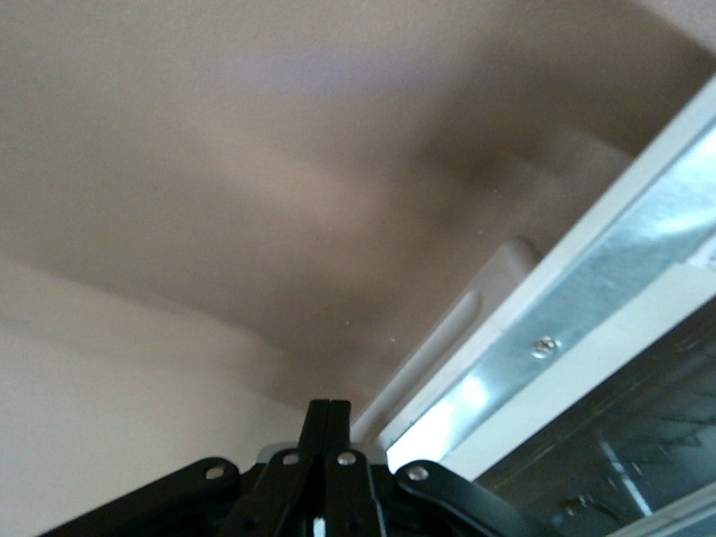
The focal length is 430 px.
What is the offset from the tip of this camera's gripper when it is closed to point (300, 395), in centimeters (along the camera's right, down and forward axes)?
(-2.2, 1.0, 6.2)

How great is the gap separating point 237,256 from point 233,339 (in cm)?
4.7

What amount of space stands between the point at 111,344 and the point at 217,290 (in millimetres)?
69

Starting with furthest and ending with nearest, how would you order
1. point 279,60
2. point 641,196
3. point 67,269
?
point 67,269 > point 279,60 > point 641,196

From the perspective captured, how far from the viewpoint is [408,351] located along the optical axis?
0.195 m

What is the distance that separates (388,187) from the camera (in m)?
0.152

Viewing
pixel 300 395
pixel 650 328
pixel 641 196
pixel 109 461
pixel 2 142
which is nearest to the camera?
pixel 641 196

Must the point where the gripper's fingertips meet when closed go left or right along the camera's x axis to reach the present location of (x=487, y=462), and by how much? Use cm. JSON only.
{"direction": "right", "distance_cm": 5.3}

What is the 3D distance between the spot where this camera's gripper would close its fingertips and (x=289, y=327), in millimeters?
52

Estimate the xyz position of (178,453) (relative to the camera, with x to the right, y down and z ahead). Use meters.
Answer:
(-0.109, 0.110, 0.254)

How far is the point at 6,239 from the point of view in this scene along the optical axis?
176 mm

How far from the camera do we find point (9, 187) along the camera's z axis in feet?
0.532

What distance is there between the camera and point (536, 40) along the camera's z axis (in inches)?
4.89

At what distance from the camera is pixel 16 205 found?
166mm

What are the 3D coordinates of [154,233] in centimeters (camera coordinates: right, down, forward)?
(-8.2, -1.4, 16.9)

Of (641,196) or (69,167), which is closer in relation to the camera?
(641,196)

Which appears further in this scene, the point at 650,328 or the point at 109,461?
the point at 109,461

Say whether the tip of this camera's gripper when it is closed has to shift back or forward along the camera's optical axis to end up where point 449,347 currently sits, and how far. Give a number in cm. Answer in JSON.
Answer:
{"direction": "back", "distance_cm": 1.9}

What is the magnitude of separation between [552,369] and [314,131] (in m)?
0.103

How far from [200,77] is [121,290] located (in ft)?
0.335

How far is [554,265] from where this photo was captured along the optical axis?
10.1cm

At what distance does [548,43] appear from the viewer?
0.124 metres

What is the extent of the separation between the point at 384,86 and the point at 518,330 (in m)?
0.083

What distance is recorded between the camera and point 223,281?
18.0 centimetres

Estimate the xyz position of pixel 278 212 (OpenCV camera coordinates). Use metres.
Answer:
(-0.032, -0.021, 0.161)

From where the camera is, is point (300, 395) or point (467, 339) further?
point (300, 395)

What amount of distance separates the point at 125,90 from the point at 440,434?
0.151 metres
